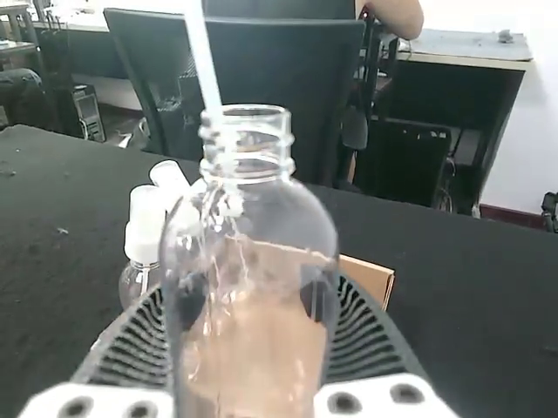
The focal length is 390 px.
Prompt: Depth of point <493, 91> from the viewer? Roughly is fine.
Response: approximately 139 centimeters

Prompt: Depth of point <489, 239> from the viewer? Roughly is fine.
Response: approximately 41 centimeters

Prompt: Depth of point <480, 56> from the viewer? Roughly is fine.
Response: approximately 126 centimeters

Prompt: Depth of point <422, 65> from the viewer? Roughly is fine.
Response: approximately 139 centimeters

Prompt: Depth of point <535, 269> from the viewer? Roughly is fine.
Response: approximately 37 centimeters

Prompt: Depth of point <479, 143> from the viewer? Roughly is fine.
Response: approximately 150 centimeters

